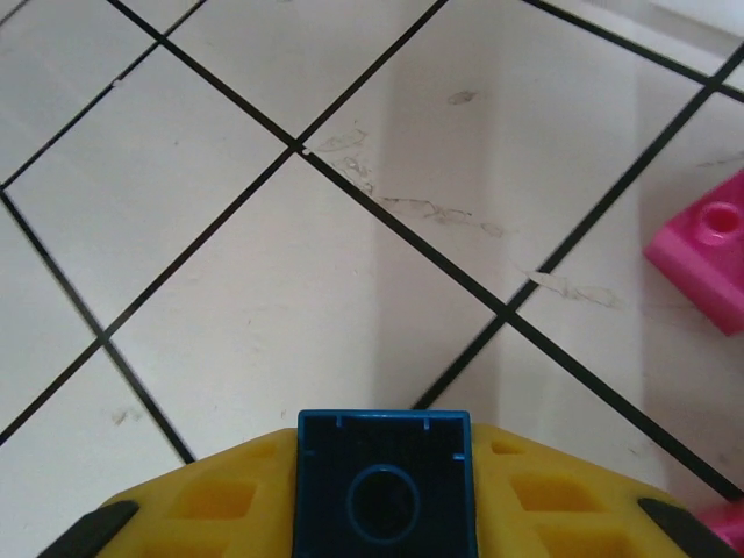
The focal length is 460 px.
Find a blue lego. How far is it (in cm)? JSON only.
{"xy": [386, 488], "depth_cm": 8.1}
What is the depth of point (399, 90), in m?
0.172
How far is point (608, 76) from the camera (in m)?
0.154
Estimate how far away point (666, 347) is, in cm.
12.4
